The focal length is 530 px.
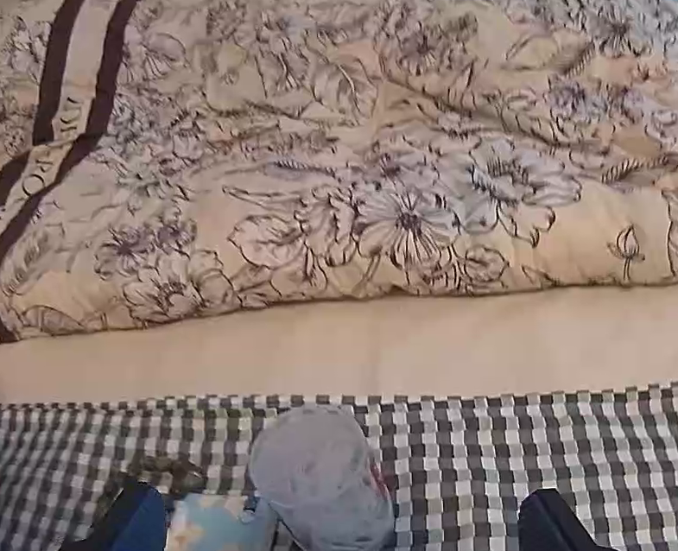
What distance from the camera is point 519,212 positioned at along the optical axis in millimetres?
444

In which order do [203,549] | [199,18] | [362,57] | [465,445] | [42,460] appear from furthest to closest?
[199,18] > [362,57] > [42,460] > [465,445] > [203,549]

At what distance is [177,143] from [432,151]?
0.36 meters

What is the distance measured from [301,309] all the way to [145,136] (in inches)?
16.52

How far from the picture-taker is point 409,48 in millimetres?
647

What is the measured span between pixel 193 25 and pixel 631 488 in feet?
2.94

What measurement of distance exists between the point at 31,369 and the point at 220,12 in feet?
2.19

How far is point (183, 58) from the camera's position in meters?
0.81

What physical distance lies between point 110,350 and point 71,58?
21.25 inches

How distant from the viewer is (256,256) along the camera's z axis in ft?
1.51

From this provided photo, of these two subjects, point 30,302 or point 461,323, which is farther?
point 30,302

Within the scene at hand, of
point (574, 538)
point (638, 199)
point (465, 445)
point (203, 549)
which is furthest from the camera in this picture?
point (638, 199)

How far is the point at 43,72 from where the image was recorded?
2.331ft

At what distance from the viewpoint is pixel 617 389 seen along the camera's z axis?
34.7cm

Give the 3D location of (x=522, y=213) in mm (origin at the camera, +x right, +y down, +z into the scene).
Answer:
(157, -56, 441)

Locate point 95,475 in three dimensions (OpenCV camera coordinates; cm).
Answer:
(-18.7, 14.7, 35.5)

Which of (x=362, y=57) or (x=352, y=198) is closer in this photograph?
(x=352, y=198)

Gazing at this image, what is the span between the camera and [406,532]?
0.948 ft

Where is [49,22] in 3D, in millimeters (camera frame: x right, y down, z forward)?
(-477, -441, 725)

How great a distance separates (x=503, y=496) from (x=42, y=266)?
49.5 cm

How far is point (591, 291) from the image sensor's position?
1.451ft

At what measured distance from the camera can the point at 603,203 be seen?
424 mm

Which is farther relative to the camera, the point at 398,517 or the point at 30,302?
the point at 30,302
